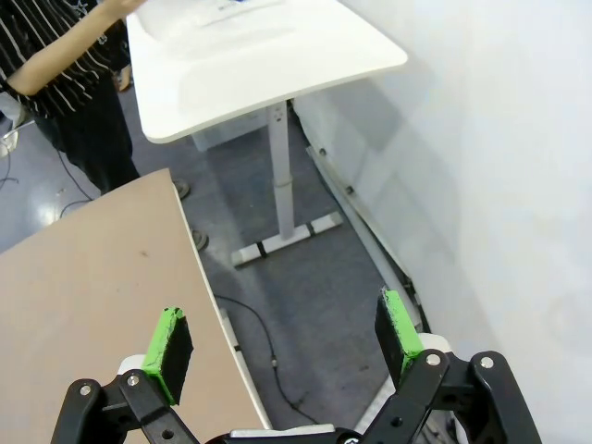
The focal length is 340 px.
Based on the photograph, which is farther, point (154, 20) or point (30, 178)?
point (30, 178)

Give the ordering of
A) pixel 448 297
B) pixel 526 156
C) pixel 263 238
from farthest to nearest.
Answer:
pixel 263 238, pixel 448 297, pixel 526 156

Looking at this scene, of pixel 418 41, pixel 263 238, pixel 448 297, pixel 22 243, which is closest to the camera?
pixel 22 243

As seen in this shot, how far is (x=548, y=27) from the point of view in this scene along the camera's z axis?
1.317ft

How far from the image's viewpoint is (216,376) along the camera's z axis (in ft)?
1.273

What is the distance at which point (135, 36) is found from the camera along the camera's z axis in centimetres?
77.3

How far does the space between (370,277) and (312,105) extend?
0.845 metres

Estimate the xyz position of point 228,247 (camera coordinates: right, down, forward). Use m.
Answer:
(-0.301, 0.082, 1.449)

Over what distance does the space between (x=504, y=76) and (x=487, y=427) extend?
2.389ft

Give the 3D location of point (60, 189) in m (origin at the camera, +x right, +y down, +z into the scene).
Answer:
(-1.400, -0.235, 1.634)

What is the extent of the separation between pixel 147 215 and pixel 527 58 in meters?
0.756

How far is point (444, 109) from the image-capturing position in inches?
30.86

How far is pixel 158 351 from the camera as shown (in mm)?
102

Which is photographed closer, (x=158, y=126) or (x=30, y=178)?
(x=158, y=126)

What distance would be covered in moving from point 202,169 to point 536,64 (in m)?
1.513

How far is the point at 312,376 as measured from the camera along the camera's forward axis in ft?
3.918

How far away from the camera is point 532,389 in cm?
76.1

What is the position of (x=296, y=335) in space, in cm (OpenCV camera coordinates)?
(0.0, 41.8, 127.1)

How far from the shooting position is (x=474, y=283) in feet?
3.053

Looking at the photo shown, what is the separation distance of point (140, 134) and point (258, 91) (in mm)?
1490

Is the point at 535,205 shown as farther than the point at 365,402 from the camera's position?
No

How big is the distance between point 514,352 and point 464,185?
1.762 ft

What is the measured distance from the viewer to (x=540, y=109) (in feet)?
1.675
